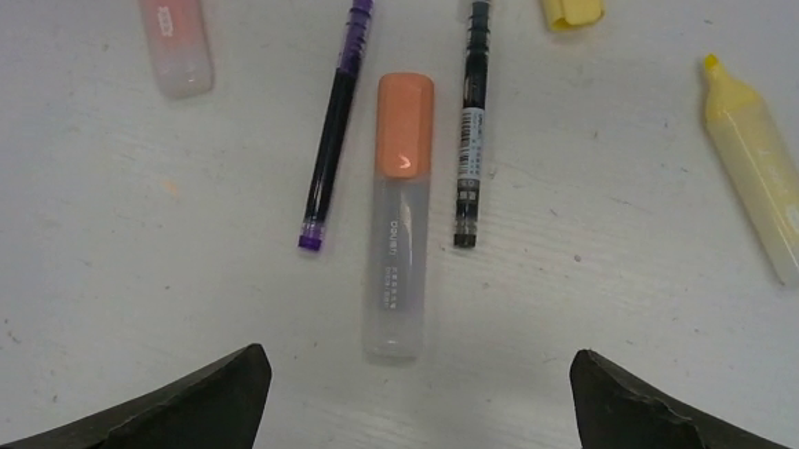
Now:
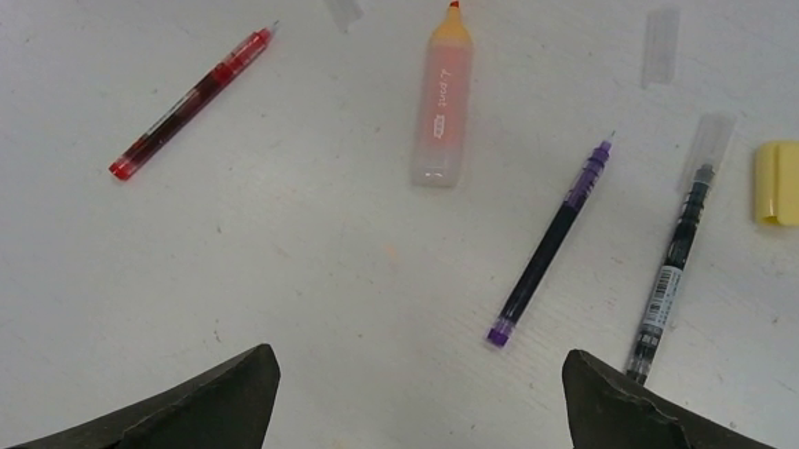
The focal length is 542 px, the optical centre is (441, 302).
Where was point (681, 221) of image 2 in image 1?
[469, 52]
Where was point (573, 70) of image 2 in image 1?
out of view
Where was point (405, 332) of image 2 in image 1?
[214, 268]
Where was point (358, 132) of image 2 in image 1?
[85, 56]
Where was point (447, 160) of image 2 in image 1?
[190, 59]
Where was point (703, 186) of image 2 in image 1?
[483, 6]
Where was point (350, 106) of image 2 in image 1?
[63, 26]
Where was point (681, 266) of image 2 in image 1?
[481, 104]
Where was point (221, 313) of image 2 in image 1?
[8, 311]
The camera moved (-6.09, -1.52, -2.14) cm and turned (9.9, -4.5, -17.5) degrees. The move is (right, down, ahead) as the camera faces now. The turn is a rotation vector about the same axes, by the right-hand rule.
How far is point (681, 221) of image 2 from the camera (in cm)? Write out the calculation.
In image 1: (469, 52)
Lens distortion: small
Corrected for the turn = (469, 52) rotated by (-9.9, 4.5, 17.5) degrees = (565, 180)
Disparity in x = 565 − 681 = -116 px
Pixels from centre = 565 − 441 = 124 px
Depth = (focal length × move right − pixels from centre × move ahead) ÷ disparity = (542 × (-6.09) − 124 × (-2.14)) ÷ (-116) = (-3300.78 − (-265.36)) ÷ (-116) = -3035.42 ÷ (-116) = 26.2 cm
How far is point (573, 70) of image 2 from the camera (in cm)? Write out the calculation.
In image 1: out of view, so can't triangulate
Depth by eye ≈ 28.3 cm
